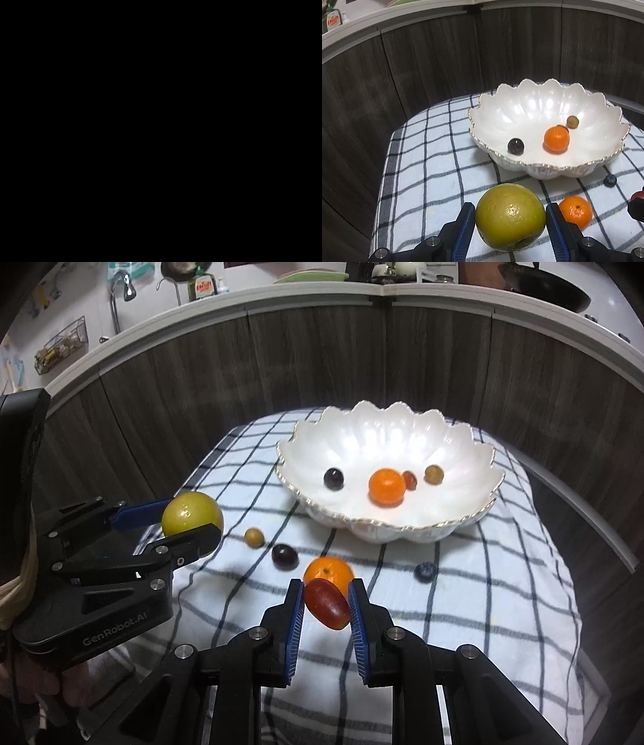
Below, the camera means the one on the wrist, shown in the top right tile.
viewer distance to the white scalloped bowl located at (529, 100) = 41 centimetres.
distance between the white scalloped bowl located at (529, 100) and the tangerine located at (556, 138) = 15 centimetres.
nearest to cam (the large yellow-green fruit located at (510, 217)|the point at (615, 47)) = The large yellow-green fruit located at (510, 217).
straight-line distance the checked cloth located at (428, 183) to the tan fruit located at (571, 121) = 29 centimetres.
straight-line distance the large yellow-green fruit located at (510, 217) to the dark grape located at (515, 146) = 21 centimetres.
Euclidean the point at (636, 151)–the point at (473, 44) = 76 centimetres.
